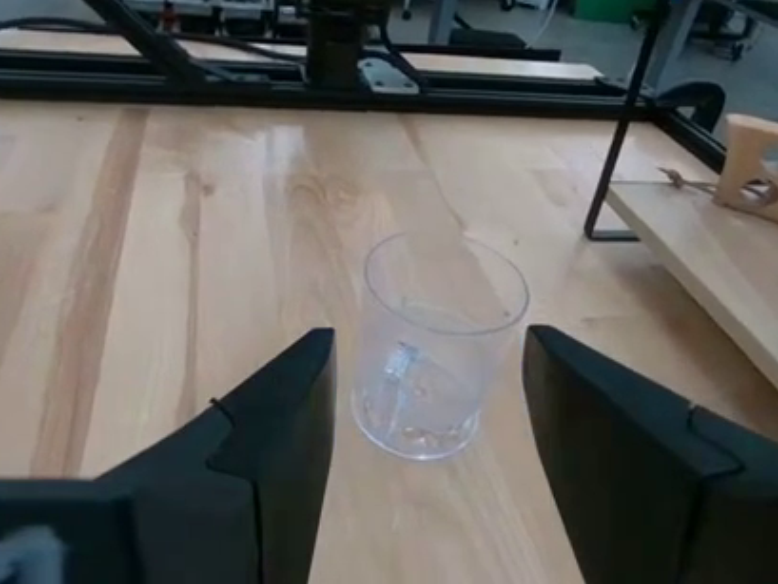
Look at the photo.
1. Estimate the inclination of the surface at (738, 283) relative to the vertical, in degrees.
90
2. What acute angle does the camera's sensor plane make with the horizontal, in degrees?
51
